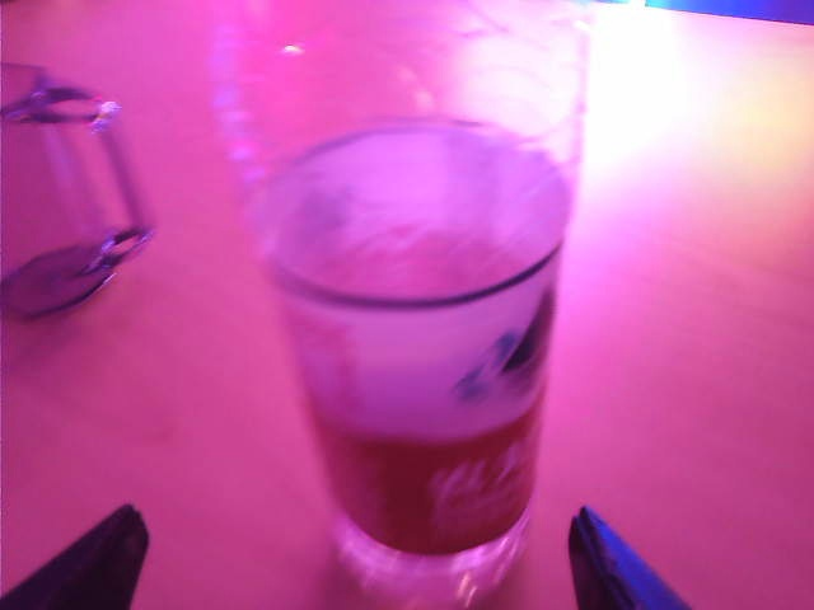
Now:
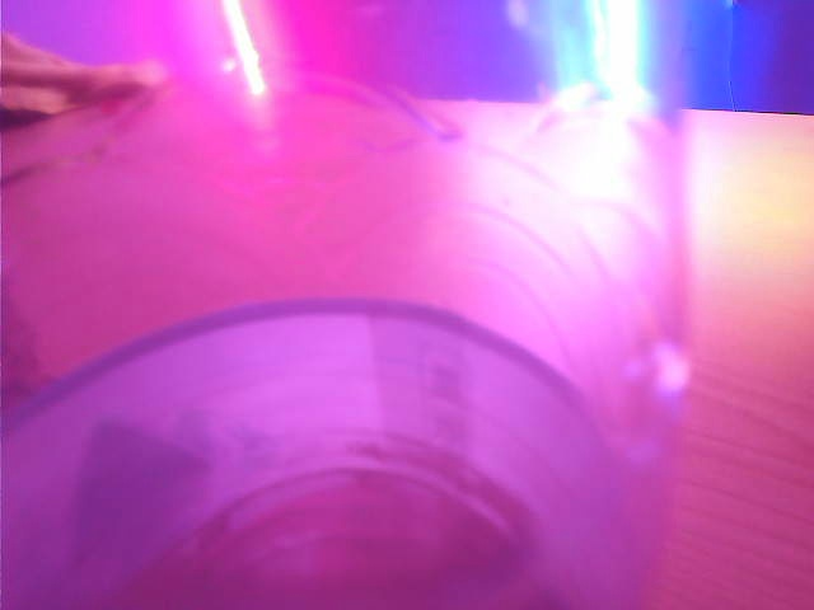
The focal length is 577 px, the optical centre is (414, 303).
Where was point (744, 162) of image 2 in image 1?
[719, 71]
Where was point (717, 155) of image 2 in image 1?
[697, 64]
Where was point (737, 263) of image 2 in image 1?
[698, 155]
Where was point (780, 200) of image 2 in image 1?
[743, 105]
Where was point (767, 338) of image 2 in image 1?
[711, 211]
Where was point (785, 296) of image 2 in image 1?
[731, 181]
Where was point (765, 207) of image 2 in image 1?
[729, 111]
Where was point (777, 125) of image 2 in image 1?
[754, 39]
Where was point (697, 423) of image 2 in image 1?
[649, 268]
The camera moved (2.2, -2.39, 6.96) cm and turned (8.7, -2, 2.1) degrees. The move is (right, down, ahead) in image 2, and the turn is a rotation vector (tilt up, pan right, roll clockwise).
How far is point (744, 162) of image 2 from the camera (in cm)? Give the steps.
Same point in image 1: (719, 71)
Lens distortion: small
With the camera's turn undone = (719, 71) rotated by (-8.7, 2, -2.1) degrees = (723, 154)
Shift in x = 723 - 744 = -21 px
Pixels from centre = 723 - 414 = 309 px
Depth = (focal length · move right - pixels from centre · move ahead) / shift = (577 · 2.2 - 309 · 6.96) / (-21) = (1269.4 - 2150.64) / (-21) = -881.24 / (-21) = 42.0 cm
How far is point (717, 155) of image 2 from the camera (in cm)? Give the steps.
Same point in image 1: (697, 64)
Lens distortion: small
With the camera's turn undone = (697, 64) rotated by (-8.7, 2, -2.1) degrees = (700, 148)
Shift in x = 700 - 717 = -17 px
Pixels from centre = 700 - 414 = 286 px
Depth = (focal length · move right - pixels from centre · move ahead) / shift = (577 · 2.2 - 286 · 6.96) / (-17) = (1269.4 - 1990.56) / (-17) = -721.16 / (-17) = 42.4 cm
